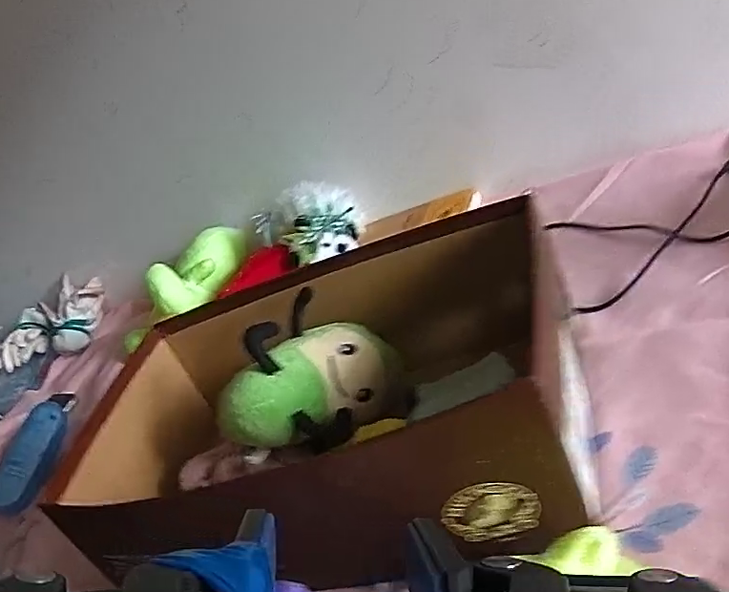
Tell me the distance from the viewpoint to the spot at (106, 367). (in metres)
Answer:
0.812
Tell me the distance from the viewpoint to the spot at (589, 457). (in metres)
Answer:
0.354
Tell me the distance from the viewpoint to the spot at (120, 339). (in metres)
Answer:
0.860
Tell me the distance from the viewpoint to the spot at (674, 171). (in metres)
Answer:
0.604
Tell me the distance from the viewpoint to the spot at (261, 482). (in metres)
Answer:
0.317
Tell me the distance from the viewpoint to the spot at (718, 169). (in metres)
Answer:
0.568
